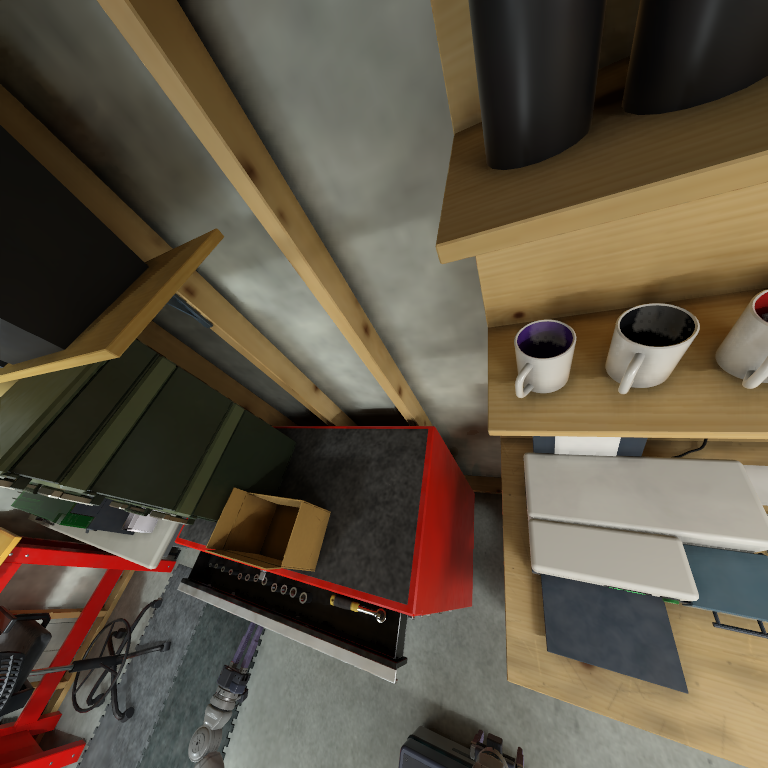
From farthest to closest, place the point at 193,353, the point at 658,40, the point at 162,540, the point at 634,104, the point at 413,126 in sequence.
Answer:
the point at 162,540 → the point at 193,353 → the point at 413,126 → the point at 634,104 → the point at 658,40

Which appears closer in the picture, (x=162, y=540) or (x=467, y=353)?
(x=467, y=353)

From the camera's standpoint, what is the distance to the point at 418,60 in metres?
0.374

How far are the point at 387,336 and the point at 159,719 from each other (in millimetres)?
2756

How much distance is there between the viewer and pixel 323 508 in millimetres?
959

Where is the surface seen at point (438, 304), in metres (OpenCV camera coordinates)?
(0.137, -0.200, 0.708)

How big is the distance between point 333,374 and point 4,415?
2.707ft

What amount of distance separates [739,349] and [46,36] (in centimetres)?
107.4

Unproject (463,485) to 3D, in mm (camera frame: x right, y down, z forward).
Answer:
(381, 487, 1349)

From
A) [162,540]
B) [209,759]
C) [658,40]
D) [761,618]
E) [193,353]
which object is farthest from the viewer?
[162,540]

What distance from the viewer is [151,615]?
217.5cm

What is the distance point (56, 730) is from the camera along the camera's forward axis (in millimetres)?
1964

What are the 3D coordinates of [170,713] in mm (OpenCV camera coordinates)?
(-1309, 2021, 1725)

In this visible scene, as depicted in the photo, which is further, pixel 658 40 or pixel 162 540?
pixel 162 540

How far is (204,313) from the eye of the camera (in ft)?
2.514

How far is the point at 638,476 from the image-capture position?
651mm

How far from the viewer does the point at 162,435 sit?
0.740 m

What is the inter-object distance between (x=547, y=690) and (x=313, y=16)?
1.284 meters

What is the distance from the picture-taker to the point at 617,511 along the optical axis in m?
0.631

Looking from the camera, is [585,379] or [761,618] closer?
[585,379]

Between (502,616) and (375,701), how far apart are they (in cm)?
76.0

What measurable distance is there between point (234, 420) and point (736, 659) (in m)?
1.323

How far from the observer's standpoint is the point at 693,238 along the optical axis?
39.0 cm
